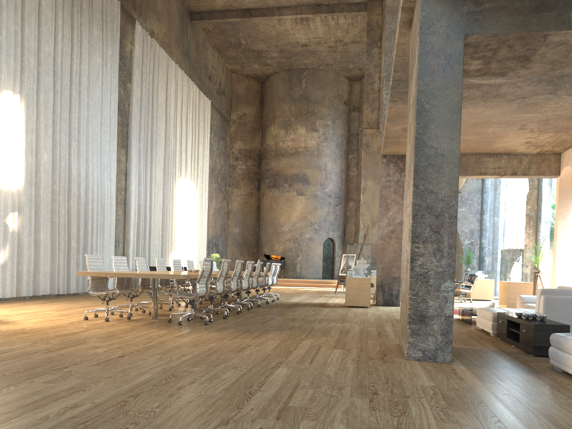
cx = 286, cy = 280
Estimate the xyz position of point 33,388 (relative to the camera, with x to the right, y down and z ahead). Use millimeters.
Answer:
(-1783, 759, 3464)

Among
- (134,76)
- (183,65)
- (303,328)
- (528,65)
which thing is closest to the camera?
(528,65)

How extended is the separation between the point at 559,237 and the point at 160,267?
9.48 m

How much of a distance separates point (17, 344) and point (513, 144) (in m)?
10.7

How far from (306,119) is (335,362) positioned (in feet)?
77.0

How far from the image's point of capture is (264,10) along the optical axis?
66.2 ft

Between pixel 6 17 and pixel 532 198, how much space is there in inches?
601

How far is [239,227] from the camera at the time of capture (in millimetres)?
27592

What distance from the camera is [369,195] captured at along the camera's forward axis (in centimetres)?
1943

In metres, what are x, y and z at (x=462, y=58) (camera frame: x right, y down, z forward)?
(1.75, -2.20, 4.86)

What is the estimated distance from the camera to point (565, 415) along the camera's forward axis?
10.5 ft

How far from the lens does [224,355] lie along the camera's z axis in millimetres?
4964

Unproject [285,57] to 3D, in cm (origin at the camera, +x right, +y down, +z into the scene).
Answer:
(-1, -1133, 2492)

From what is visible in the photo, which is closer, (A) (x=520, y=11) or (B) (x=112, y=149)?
(A) (x=520, y=11)

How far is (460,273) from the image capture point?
18761mm

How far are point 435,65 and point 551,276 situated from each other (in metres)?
24.4

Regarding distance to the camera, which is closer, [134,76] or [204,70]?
[134,76]

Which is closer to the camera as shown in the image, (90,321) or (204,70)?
(90,321)

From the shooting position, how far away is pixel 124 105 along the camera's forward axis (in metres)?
15.5

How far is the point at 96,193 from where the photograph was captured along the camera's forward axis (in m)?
13.8

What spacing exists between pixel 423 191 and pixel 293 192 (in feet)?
71.7

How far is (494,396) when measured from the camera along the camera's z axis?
3.62 m

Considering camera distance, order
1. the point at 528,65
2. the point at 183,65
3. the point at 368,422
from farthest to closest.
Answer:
the point at 183,65 → the point at 528,65 → the point at 368,422
